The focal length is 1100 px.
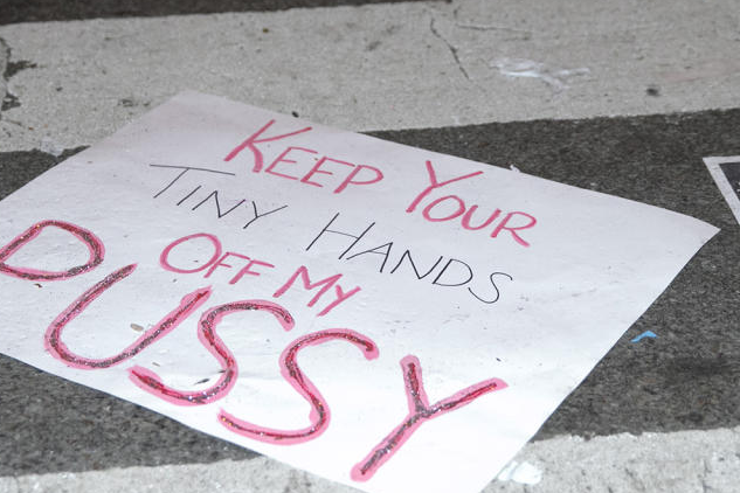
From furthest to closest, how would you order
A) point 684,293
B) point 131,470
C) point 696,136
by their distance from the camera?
point 696,136 → point 684,293 → point 131,470

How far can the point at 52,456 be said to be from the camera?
163cm

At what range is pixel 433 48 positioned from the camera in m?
2.86

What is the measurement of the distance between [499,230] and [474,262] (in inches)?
4.9

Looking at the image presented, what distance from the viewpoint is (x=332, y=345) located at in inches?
72.1

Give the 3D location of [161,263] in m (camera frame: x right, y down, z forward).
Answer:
(-0.39, 0.03, 2.04)

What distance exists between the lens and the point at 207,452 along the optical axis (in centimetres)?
164

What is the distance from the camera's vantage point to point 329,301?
1933 millimetres

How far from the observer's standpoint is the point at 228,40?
291 cm

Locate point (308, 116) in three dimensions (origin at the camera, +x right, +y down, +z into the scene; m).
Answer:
(-0.15, -0.30, 2.57)

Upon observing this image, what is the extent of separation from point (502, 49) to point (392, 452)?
150 centimetres

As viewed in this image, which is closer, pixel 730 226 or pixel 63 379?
pixel 63 379

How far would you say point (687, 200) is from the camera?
223 cm

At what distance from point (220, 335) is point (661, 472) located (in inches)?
29.0

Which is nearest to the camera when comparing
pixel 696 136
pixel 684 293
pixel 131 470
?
pixel 131 470

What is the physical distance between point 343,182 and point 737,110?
0.94 m

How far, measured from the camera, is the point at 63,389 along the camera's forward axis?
1.75m

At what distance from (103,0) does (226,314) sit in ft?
5.05

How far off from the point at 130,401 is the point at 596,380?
74cm

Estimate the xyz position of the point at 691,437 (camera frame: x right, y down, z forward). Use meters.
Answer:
(0.48, 0.29, 1.67)

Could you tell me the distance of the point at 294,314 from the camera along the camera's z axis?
6.24 feet

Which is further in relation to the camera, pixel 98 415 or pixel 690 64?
pixel 690 64

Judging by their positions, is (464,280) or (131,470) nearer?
(131,470)
